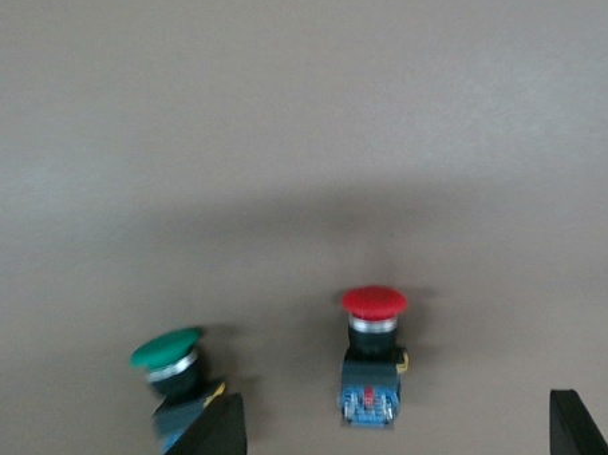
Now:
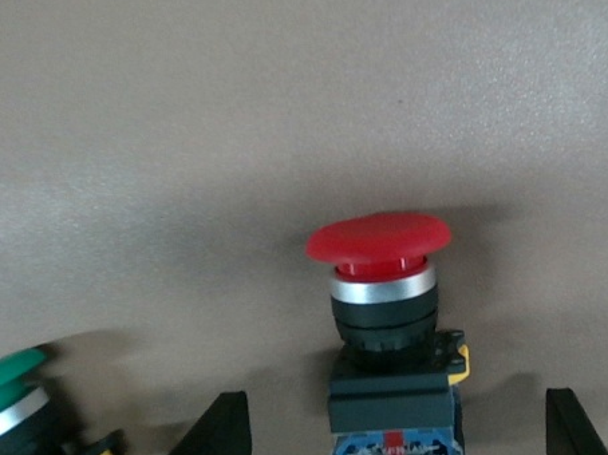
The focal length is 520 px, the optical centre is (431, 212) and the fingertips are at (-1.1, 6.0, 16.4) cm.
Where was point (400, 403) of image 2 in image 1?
[374, 377]
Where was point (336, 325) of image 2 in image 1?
[348, 336]
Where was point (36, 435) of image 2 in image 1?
[194, 373]
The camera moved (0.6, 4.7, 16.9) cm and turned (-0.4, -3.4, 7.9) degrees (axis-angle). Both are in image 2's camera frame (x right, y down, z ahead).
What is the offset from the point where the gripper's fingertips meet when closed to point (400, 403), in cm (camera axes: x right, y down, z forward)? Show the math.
In image 1: (374, 377)
Lens distortion: small
Corrected for the turn = (374, 377) rotated by (0.4, 3.4, -7.9) degrees = (428, 377)
Disparity in x = 428 - 400 = 28 px
Pixels from centre = 428 - 431 = -3 px
Depth = (focal length * move right - pixels from centre * move ahead) / disparity = (520 * 0.6 - (-3) * 16.9) / 28 = (312 - (-50.7)) / 28 = 362.7 / 28 = 13.0 cm
Right of the camera = (x - centre x) * depth / focal length = (400 - 431) * 13.0 / 520 = -0.8 cm
Down from the camera = (y - centre y) * depth / focal length = (403 - 212) * 13.0 / 520 = 4.8 cm
Offset = (right, down, depth) - fingertips = (-0.8, 4.8, 13.0) - (-1.1, 6.0, 16.4) = (0.3, -1.2, -3.4) cm
Between the fingers? maybe
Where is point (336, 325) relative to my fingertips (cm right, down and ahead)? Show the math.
In image 1: (348, 336)
Lens distortion: small
Corrected for the turn = (348, 336) rotated by (0.4, 3.4, -7.9) degrees = (397, 339)
Disparity in x = 397 - 336 = 61 px
Pixels from centre = 397 - 431 = -34 px
Depth = (focal length * move right - pixels from centre * move ahead) / disparity = (520 * 0.6 - (-34) * 16.9) / 61 = (312 - (-574.6)) / 61 = 886.6 / 61 = 14.5 cm
Right of the camera = (x - centre x) * depth / focal length = (336 - 431) * 14.5 / 520 = -2.6 cm
Down from the camera = (y - centre y) * depth / focal length = (325 - 212) * 14.5 / 520 = 3.2 cm
Offset = (right, down, depth) - fingertips = (-2.6, 3.2, 14.5) - (-1.1, 6.0, 16.4) = (-1.5, -2.8, -1.9) cm
Between the fingers? no
